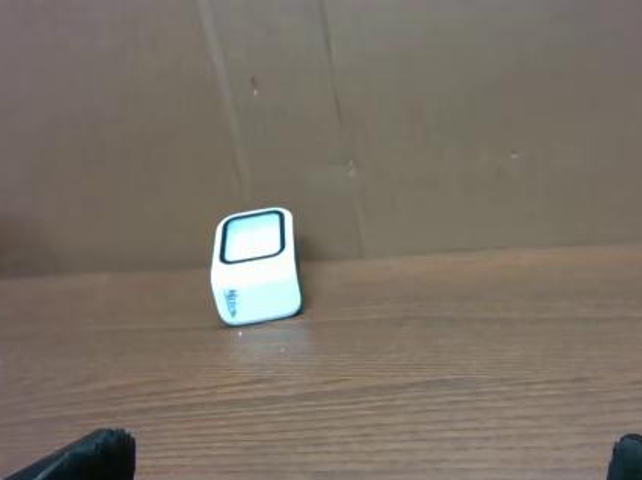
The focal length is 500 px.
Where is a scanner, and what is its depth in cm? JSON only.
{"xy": [256, 265], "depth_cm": 51.5}
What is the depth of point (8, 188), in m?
0.729
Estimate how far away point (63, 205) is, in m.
0.723
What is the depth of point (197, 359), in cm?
48.9
